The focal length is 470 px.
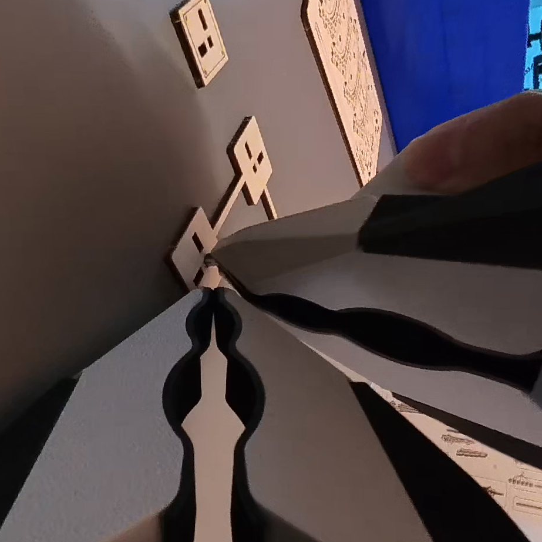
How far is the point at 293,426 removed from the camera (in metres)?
0.082

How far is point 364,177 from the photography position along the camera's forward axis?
372 millimetres

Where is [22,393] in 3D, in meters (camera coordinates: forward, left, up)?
(0.091, 0.053, -0.026)

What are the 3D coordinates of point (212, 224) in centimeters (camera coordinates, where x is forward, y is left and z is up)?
(16.7, 2.1, 1.5)

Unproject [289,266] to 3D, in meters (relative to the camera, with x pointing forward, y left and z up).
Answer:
(0.120, -0.004, 0.000)

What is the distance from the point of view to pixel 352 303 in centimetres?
11.6

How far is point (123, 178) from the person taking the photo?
127 millimetres

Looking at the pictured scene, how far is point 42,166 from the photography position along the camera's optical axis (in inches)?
4.01

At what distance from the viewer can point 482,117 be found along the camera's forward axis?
115 millimetres

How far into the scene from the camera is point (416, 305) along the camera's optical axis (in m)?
0.105

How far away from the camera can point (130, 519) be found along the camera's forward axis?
6.2 cm

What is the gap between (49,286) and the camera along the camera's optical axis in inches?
3.97

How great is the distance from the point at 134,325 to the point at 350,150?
24.7 centimetres
